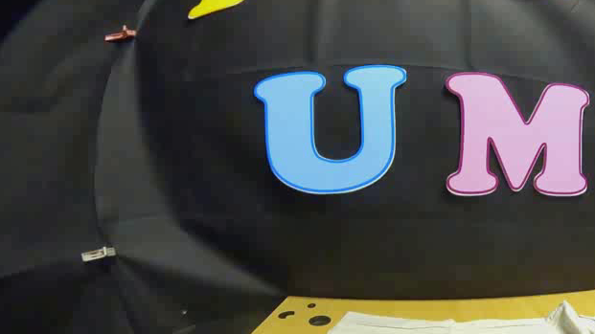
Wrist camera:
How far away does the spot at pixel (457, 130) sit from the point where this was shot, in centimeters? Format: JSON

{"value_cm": 57.0}

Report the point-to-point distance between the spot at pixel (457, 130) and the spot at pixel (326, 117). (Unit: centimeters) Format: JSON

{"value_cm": 27.9}

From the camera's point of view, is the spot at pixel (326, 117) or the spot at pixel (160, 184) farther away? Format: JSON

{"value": "spot at pixel (160, 184)"}

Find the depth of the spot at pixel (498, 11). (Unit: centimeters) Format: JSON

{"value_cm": 50.7}

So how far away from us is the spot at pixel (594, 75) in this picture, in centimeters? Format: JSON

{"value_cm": 43.9}

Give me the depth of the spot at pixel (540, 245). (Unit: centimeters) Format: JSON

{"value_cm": 51.4}

